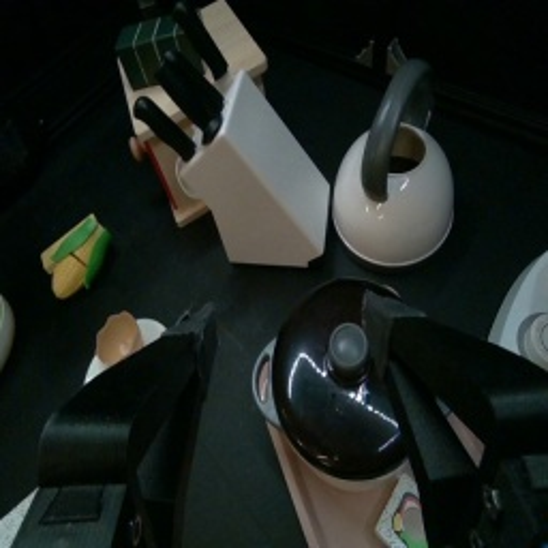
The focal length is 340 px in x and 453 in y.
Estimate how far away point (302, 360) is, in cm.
23.7
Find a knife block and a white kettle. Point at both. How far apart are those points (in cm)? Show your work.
Knife block: at (266, 200), depth ~ 30.6 cm
White kettle: at (392, 198), depth ~ 29.7 cm
Difference across the image ~ 11.2 cm
Depth difference = 30.6 - 29.7 = 0.9 cm
Total distance = sqrt(difference across the image**2 + depth difference**2) = sqrt(11.2**2 + 0.9**2) = 11.2 cm
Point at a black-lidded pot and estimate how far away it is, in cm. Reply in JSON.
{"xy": [315, 382], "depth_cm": 22.8}
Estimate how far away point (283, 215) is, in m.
0.313
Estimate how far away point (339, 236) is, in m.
0.362
